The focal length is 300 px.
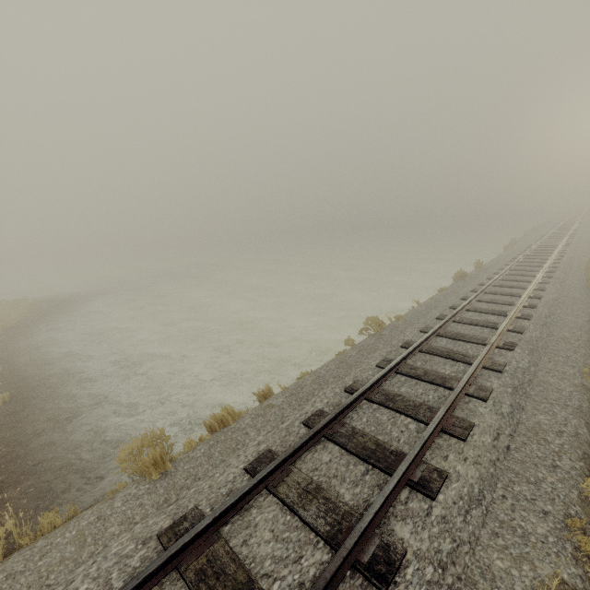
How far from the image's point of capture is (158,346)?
1252 centimetres

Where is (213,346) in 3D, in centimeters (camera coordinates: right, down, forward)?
(-339, 213, 1227)

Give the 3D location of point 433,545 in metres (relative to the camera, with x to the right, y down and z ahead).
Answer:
(1.68, 3.03, 3.57)

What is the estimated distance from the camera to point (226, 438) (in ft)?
19.0

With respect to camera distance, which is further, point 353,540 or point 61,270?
point 61,270

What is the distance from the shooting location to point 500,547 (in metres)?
3.61

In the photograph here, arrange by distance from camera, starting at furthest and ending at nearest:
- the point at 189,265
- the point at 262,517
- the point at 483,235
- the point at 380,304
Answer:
1. the point at 483,235
2. the point at 189,265
3. the point at 380,304
4. the point at 262,517

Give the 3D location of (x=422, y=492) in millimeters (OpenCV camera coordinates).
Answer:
(1806, 2796, 4172)

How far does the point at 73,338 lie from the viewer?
550 inches

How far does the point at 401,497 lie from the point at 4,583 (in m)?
5.19

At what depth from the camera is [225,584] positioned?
3.29 meters

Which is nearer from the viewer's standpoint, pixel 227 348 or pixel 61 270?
pixel 227 348

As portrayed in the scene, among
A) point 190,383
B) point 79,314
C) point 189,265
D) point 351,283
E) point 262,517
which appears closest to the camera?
point 262,517

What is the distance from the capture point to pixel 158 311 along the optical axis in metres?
17.9

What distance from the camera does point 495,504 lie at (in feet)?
13.5

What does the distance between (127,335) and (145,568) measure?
12.5 meters

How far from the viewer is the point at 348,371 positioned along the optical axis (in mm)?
7801

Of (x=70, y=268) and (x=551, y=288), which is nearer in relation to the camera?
(x=551, y=288)

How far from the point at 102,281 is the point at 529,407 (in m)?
33.8

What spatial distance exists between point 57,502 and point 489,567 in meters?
6.93
